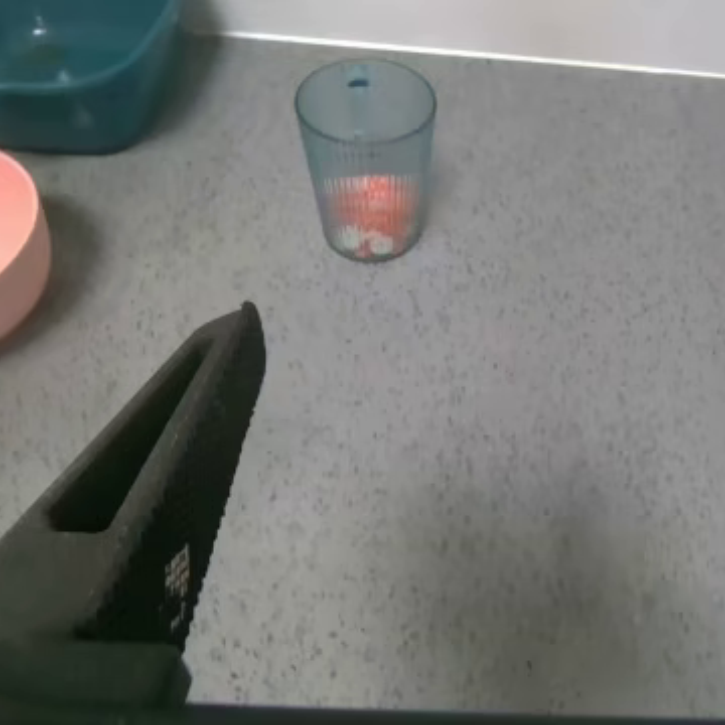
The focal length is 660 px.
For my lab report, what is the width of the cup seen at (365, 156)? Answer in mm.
I'd put it at 74 mm.
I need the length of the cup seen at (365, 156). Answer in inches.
5.1 in, roughly.
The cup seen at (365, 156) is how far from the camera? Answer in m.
Looks like 0.376 m.
